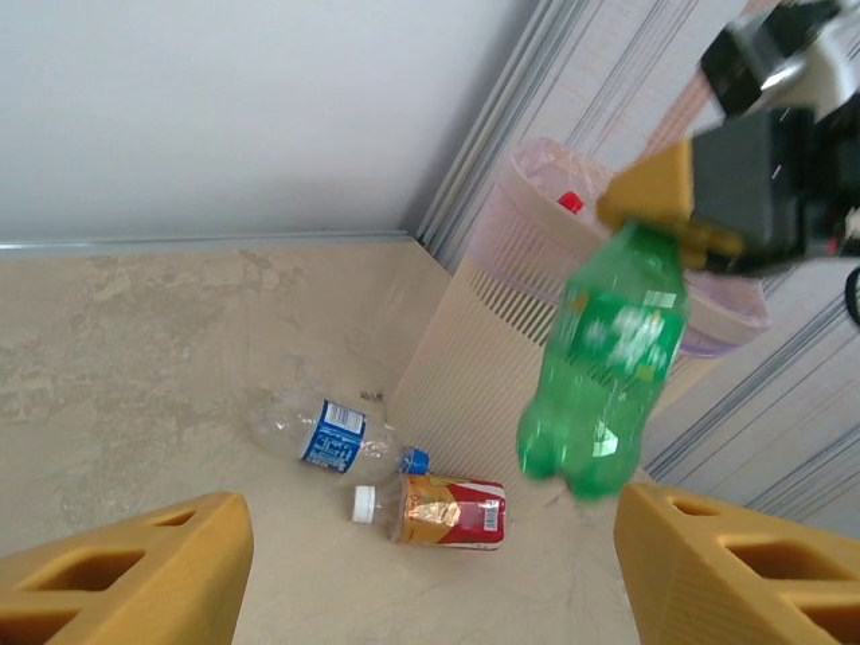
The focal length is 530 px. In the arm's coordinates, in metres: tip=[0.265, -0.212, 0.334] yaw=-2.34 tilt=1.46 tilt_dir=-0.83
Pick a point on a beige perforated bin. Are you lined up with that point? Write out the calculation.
Beige perforated bin: at (470, 335)
Where the gripper would land if lowered vertically: below the picture
Gap right in the picture ≈ 0.110 m
Gap up in the picture ≈ 0.310 m
Picture right, in the arm's axes = (cos(yaw), sin(yaw)) = (cos(-2.34), sin(-2.34)) = (-0.696, -0.718)
Picture up, in the arm's axes = (-sin(yaw), cos(yaw)) = (0.718, -0.696)
Move = gap right * picture right + gap up * picture up = 0.110 * (-0.696, -0.718) + 0.310 * (0.718, -0.696) = (0.146, -0.295) m
New position = tip + move = (0.265, -0.212) + (0.146, -0.295) = (0.411, -0.507) m
Distance to move = sqrt(0.146^2 + (-0.295)^2) = 0.329 m
Lined up (within 0.02 m)? 0.329 >= 0.02, so no
